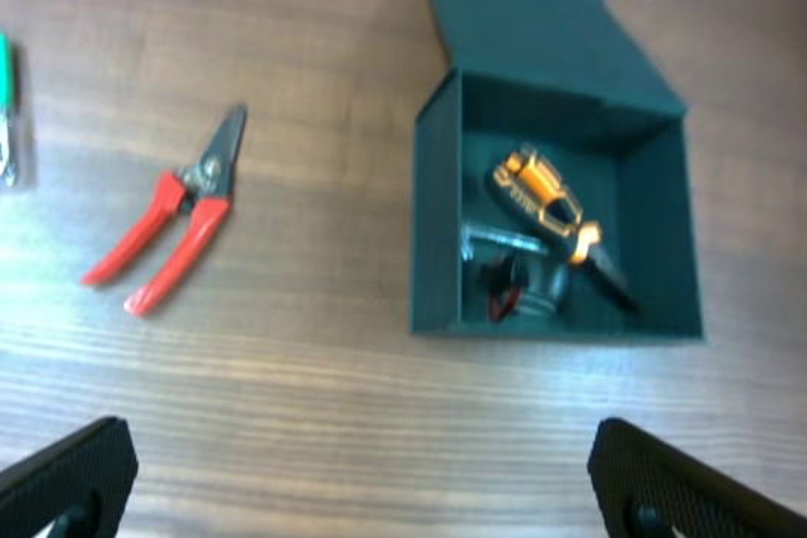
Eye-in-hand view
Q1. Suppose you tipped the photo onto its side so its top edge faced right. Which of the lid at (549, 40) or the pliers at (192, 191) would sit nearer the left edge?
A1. the pliers

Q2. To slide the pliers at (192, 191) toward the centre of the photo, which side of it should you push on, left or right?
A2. left

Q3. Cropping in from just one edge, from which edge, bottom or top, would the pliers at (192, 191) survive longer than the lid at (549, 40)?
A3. top

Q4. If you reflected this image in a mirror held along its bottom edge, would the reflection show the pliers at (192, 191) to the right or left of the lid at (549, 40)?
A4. left

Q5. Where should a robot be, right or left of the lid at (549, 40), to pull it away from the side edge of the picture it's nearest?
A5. left

